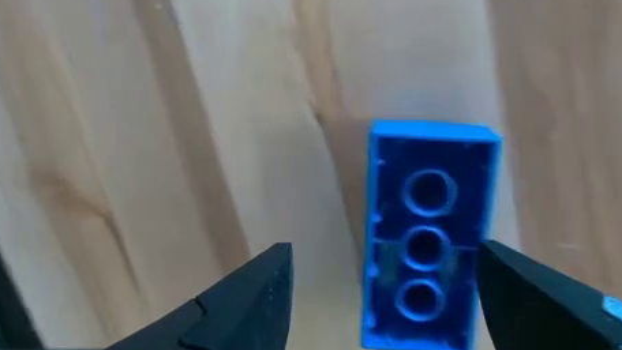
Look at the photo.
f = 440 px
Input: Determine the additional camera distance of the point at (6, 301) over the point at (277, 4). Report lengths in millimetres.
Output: 47
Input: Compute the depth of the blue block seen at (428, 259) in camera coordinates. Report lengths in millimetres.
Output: 120
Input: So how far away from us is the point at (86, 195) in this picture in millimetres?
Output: 160
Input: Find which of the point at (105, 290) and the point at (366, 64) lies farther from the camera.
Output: point at (105, 290)
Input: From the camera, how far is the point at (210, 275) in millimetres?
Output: 159
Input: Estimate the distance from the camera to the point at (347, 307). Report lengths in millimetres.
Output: 153
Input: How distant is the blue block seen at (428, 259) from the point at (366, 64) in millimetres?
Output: 60
